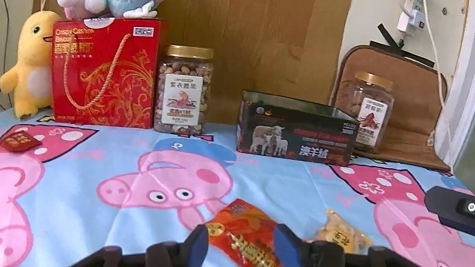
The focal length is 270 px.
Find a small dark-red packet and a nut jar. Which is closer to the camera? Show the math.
Small dark-red packet: at (17, 142), depth ≈ 30.3 cm
Nut jar: at (183, 91), depth ≈ 41.4 cm
Compare the depths: 30.3 < 41.4
Closer: small dark-red packet
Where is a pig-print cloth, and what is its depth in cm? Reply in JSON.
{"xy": [60, 202], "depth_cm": 23.1}
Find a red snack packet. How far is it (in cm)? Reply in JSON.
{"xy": [249, 242], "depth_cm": 23.2}
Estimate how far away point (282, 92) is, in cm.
57.7
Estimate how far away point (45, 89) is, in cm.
38.7
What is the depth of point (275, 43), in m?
0.521
